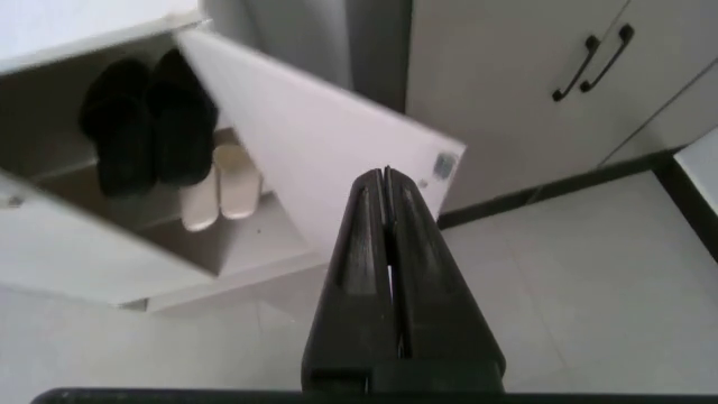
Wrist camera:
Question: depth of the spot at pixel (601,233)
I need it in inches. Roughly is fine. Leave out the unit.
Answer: 44

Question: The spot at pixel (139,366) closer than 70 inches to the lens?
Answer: yes

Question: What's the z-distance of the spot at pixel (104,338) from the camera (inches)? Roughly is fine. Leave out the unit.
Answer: 43

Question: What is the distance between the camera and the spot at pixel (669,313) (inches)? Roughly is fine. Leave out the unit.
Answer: 40

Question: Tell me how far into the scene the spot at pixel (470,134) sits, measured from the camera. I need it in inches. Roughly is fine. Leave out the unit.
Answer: 25

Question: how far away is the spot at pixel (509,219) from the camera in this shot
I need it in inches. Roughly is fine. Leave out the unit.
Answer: 45

